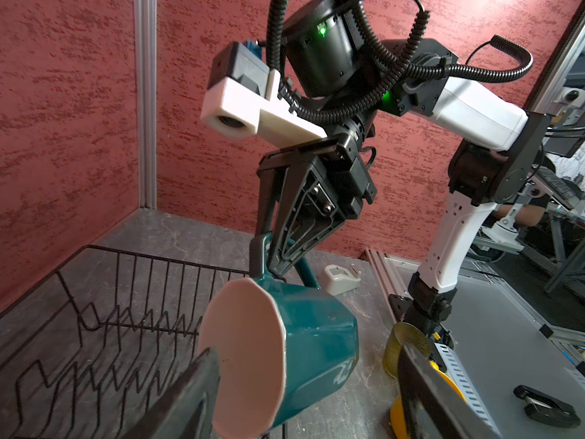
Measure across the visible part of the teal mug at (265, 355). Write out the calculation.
Physical size ~ 8.9 cm
Endpoints: (209, 303), (316, 402)
Apparent size = sqrt((316 - 209)**2 + (402 - 303)**2) = 146 px
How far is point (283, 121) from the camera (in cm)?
18.0
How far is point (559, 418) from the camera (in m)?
0.473
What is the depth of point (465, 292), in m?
0.809
